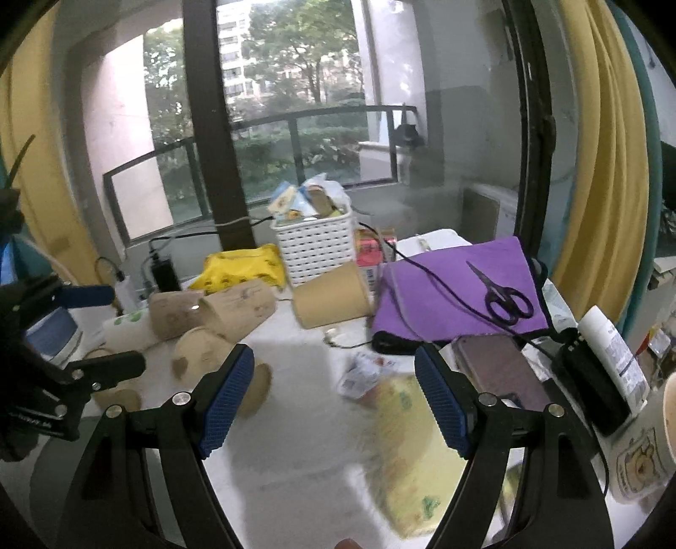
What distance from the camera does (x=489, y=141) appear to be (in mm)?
711

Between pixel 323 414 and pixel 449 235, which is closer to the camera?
pixel 323 414

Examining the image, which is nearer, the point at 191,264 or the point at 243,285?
the point at 243,285

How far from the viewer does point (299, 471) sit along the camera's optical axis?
0.164 meters

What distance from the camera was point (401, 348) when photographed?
0.247 meters

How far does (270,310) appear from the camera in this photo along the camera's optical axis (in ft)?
1.067

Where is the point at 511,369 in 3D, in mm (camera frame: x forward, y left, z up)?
(176, -151, -78)

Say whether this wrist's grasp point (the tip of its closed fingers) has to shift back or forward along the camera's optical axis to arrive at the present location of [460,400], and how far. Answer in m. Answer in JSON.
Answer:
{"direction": "back", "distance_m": 0.058}

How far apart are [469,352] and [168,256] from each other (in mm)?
425

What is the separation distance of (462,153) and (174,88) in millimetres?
852

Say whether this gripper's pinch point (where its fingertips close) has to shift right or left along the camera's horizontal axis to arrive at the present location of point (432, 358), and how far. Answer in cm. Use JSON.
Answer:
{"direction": "right", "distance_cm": 3.9}

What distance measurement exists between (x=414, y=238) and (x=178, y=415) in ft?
1.492

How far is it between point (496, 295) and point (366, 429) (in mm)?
197

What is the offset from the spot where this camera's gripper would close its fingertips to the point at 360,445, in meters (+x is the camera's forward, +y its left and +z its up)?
(0.050, -0.019, -0.099)

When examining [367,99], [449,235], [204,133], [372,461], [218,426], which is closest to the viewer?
[218,426]

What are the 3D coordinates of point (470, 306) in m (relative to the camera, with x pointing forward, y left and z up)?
(0.252, -0.145, -0.030)

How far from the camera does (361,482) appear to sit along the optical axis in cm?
15.1

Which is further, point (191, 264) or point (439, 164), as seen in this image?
point (439, 164)

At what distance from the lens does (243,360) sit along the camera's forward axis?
0.337 feet

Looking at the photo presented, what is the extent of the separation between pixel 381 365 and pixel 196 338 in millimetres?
184

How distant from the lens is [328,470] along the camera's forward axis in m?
0.164

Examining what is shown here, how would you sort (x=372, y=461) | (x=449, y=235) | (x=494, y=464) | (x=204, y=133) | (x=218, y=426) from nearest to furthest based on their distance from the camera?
(x=494, y=464) < (x=218, y=426) < (x=372, y=461) < (x=204, y=133) < (x=449, y=235)

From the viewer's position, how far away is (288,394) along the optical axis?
9.23 inches

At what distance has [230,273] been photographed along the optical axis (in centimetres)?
34.3

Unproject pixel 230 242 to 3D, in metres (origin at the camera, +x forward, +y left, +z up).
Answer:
(0.458, 0.195, 0.068)

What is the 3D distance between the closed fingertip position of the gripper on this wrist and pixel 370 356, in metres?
0.139

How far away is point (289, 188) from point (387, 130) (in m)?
0.473
